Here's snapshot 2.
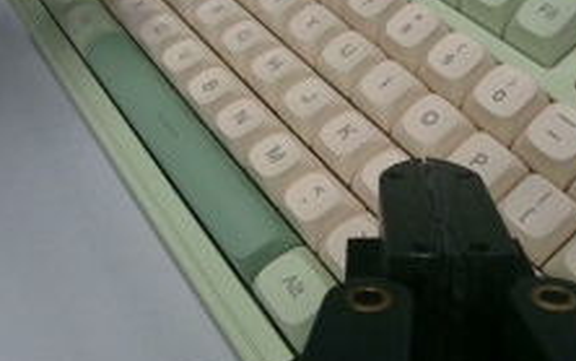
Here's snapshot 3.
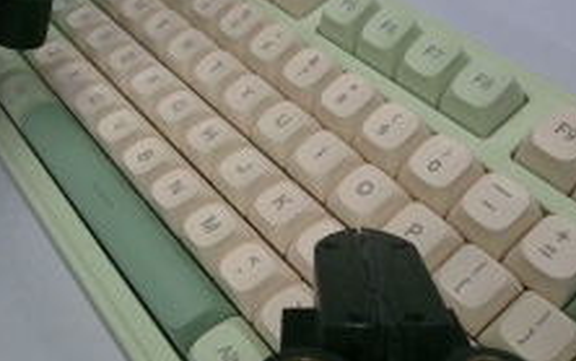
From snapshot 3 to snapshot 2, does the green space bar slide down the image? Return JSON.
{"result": "no"}
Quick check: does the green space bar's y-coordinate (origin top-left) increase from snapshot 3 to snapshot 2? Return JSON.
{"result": "no"}
